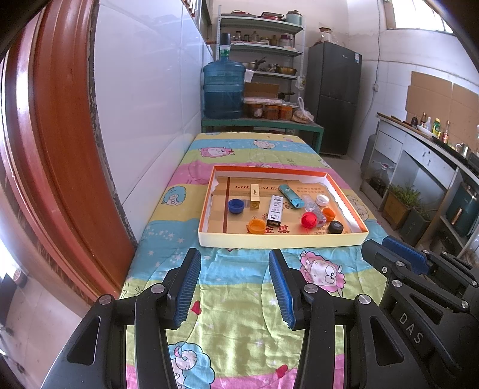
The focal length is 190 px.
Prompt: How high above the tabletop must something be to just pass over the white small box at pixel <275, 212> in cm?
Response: The top of the white small box at pixel <275, 212> is 1.7 cm above the tabletop.

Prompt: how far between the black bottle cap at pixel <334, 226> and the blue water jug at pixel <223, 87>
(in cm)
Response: The direct distance between the black bottle cap at pixel <334, 226> and the blue water jug at pixel <223, 87> works out to 104.5 cm.

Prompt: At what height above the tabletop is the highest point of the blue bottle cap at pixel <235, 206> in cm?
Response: The top of the blue bottle cap at pixel <235, 206> is 1.7 cm above the tabletop.

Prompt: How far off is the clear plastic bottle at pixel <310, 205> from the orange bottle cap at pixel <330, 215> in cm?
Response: The segment joining the orange bottle cap at pixel <330, 215> and the clear plastic bottle at pixel <310, 205> has a length of 5.2 cm.

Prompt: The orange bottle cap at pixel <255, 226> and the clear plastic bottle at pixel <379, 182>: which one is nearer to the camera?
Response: Between the orange bottle cap at pixel <255, 226> and the clear plastic bottle at pixel <379, 182>, the lens is nearest to the orange bottle cap.

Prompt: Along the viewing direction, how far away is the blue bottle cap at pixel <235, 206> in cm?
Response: The range from the camera to the blue bottle cap at pixel <235, 206> is 35.7 cm.

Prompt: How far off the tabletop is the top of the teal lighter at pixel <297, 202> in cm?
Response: Measured up from the tabletop, the highest point of the teal lighter at pixel <297, 202> is at 1.9 cm.

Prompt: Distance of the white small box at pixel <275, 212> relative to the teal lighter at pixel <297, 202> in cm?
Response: Measured point to point, the teal lighter at pixel <297, 202> and the white small box at pixel <275, 212> are 6.0 cm apart.

